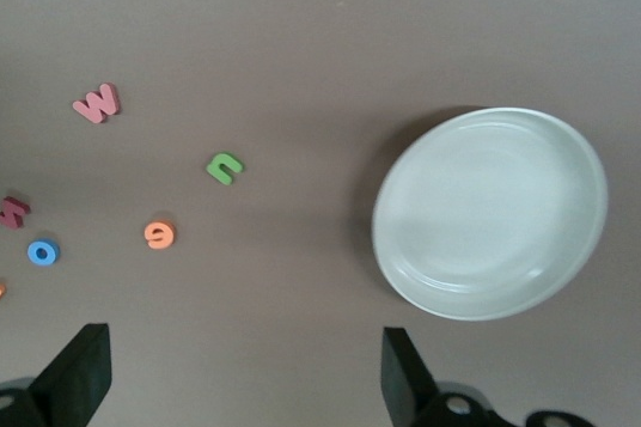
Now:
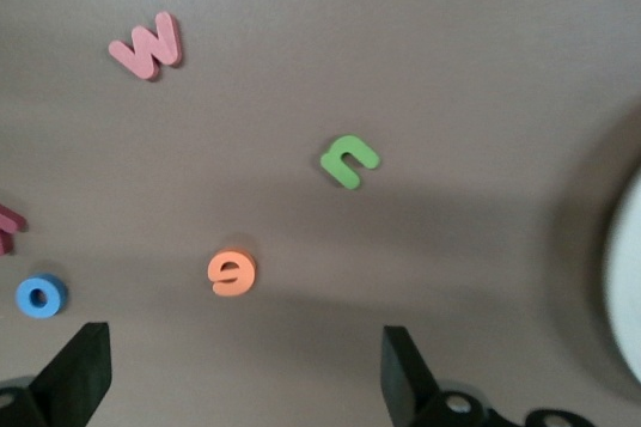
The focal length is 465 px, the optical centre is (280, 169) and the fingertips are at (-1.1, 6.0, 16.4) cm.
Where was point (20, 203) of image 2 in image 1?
[25, 197]
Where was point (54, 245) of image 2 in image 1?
[49, 221]
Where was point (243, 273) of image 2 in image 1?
[166, 235]
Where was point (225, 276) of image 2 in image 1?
[155, 237]
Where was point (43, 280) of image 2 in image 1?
[44, 242]
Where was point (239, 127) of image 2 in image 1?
[157, 148]
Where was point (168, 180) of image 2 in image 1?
[115, 180]
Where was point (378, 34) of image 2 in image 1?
[237, 91]
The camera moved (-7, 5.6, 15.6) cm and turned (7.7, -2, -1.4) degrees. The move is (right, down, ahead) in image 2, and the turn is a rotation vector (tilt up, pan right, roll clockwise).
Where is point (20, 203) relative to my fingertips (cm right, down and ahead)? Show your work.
Match in image 1: (25, 197)
Lens distortion: small
Corrected for the turn = (25, 197) rotated by (-7.7, 2, 1.4) degrees = (40, 253)
Shift in y = 253 - 203 = 50 px
Pixels from centre = 253 - 169 = 84 px
Depth = (focal length * move down - pixels from centre * move ahead) / shift = (465 * 5.6 - 84 * 15.6) / 50 = (2604 - 1310.4) / 50 = 1293.6 / 50 = 25.9 cm
Right of the camera ≈ -14.7 cm
Down from the camera ≈ 1.9 cm
Offset = (right, down, depth) - fingertips = (-14.7, 1.9, 25.9) - (-1.1, 6.0, 16.4) = (-13.6, -4.1, 9.5) cm
Would closing now pinch that exact spot? no
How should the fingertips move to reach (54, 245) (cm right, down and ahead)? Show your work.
Match in image 1: (49, 221)
Lens distortion: small
Corrected for the turn = (49, 221) rotated by (-7.7, 2, 1.4) degrees = (62, 279)
Shift in y = 279 - 245 = 34 px
Pixels from centre = 279 - 169 = 110 px
Depth = (focal length * move down - pixels from centre * move ahead) / shift = (465 * 5.6 - 110 * 15.6) / 34 = (2604 - 1716) / 34 = 888 / 34 = 26.1 cm
Right of the camera = (x - centre x) * depth / focal length = (54 - 280) * 26.1 / 465 = -12.7 cm
Down from the camera = (y - centre y) * depth / focal length = (245 - 169) * 26.1 / 465 = 4.3 cm
Offset = (right, down, depth) - fingertips = (-12.7, 4.3, 26.1) - (-1.1, 6.0, 16.4) = (-11.6, -1.7, 9.7) cm
Would closing now pinch that exact spot? no
